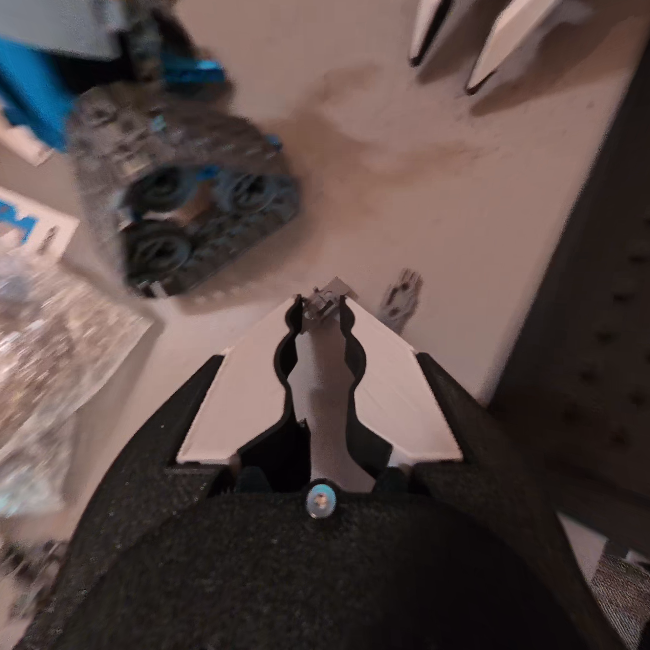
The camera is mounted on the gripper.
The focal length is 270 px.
As far as I can tell, the small grey track link seen at x=325, y=301 is 15 cm from the camera.
Checking the tracked vehicle seen at x=182, y=197 against the point at x=343, y=454, the farther from the camera turns out to be the point at x=343, y=454.
The z-distance from the camera to the pale table seen at x=439, y=211 is 17 cm.
The camera sees the point at x=527, y=336 at a depth of 15 cm.
A straight line from the small grey track link seen at x=325, y=301 to the pale table seen at x=439, y=211 would be 9 cm long.
Of the point at x=536, y=444 and the point at x=294, y=94, the lower depth value goes to the point at x=536, y=444.
Looking through the camera, the point at x=213, y=456 is about 6 cm away.
The point at x=372, y=173 appears at a camera distance of 17 cm.
